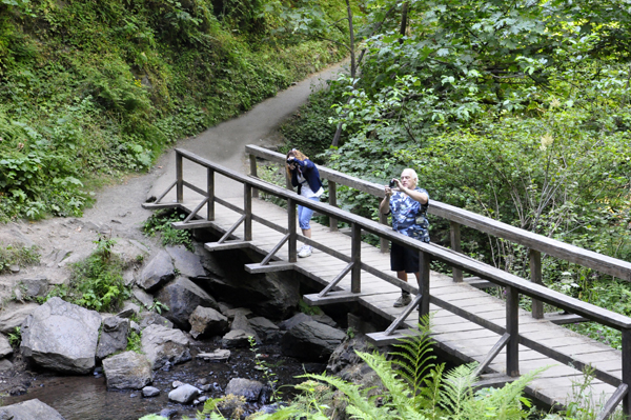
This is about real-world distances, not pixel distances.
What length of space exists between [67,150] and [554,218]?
8.99 meters

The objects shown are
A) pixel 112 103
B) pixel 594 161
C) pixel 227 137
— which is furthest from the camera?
pixel 227 137

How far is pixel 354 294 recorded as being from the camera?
664 centimetres

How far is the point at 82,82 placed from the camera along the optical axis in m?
13.6

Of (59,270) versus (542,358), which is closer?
(542,358)

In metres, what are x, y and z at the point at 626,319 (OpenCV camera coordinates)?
(2.02, 0.71, 3.91)

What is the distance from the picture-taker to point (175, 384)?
7523 millimetres

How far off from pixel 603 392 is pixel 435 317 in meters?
2.03

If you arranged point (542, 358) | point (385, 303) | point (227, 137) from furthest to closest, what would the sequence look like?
point (227, 137), point (385, 303), point (542, 358)

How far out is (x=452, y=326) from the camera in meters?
5.84

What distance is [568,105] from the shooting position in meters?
8.08

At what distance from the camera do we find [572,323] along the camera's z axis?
21.4 ft

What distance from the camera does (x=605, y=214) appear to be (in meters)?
8.05

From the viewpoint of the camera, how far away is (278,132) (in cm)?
1755

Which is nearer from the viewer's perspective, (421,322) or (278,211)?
(421,322)

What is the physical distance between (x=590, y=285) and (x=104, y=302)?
6692mm

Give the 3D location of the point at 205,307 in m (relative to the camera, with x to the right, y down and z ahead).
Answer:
(-1.72, 1.53, 9.38)

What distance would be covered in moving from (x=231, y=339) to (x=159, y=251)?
201cm

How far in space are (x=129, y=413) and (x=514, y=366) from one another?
4308 mm

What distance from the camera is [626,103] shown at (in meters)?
9.41

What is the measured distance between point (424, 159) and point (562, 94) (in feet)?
8.26

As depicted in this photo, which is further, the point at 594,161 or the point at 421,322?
the point at 594,161

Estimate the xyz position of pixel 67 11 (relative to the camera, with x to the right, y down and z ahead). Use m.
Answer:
(-5.97, -4.79, 14.46)
